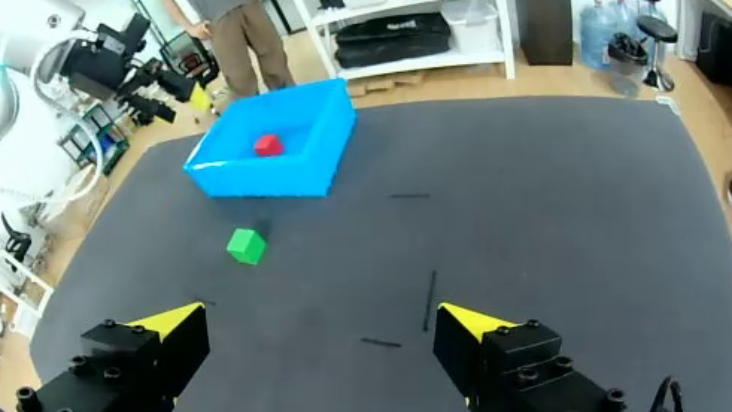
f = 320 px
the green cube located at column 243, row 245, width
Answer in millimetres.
Close to 45mm.
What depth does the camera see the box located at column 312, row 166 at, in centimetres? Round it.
It's 36cm away.
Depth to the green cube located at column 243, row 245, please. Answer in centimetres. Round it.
Roughly 35cm from the viewpoint.
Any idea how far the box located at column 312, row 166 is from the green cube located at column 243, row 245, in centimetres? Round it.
12cm
